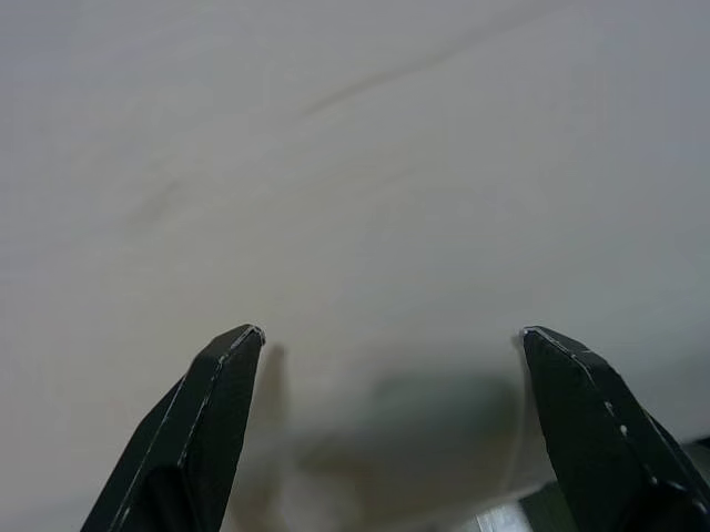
* **camera depth of the surface at x=376, y=442:** 108 mm.
* **camera depth of the surface at x=354, y=361:** 112 mm.
* **camera depth of the surface at x=466, y=420:** 106 mm.
* **camera depth of the surface at x=503, y=353:** 107 mm.
* **camera depth of the surface at x=662, y=467:** 64 mm.
